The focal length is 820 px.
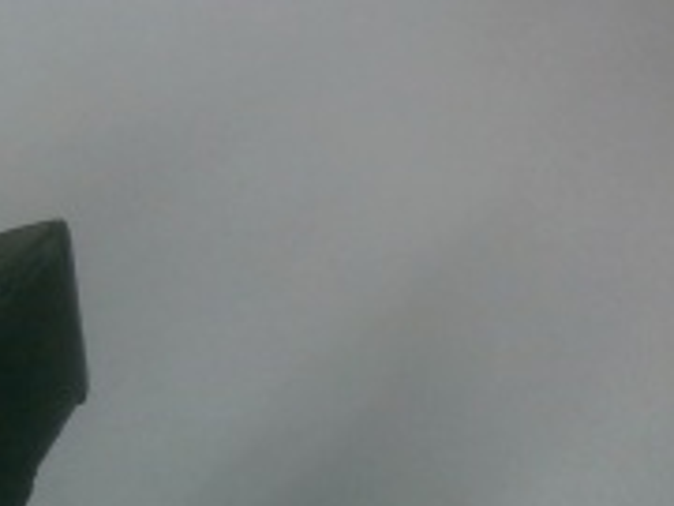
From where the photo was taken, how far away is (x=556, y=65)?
227 mm

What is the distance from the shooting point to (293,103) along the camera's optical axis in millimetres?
216

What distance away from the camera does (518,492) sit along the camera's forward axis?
163 mm

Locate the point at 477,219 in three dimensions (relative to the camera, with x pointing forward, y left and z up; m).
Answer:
(0.198, -0.035, 0.008)

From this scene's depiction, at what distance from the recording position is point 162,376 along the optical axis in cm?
17.4

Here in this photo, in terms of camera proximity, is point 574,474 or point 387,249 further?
point 387,249

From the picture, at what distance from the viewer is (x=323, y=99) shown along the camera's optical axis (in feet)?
0.713

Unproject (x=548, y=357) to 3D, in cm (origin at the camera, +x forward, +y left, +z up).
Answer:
(17.9, -4.7, -2.3)

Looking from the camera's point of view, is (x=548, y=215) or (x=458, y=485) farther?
(x=548, y=215)

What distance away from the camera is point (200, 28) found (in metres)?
0.230

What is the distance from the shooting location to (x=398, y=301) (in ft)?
0.608

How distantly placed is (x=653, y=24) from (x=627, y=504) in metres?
0.145

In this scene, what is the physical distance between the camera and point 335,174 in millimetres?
204

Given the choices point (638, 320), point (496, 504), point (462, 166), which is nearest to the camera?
point (496, 504)

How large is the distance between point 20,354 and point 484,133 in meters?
0.154

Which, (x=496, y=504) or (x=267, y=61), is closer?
(x=496, y=504)

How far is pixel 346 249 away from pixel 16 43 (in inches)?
4.41

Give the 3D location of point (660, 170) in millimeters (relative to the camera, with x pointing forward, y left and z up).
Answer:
(208, -85, 22)

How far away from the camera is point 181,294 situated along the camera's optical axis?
185mm

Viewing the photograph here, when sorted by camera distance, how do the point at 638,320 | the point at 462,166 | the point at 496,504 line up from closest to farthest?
the point at 496,504
the point at 638,320
the point at 462,166

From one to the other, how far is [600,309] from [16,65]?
0.164 meters

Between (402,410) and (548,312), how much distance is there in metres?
0.041

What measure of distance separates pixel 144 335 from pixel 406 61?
0.105m
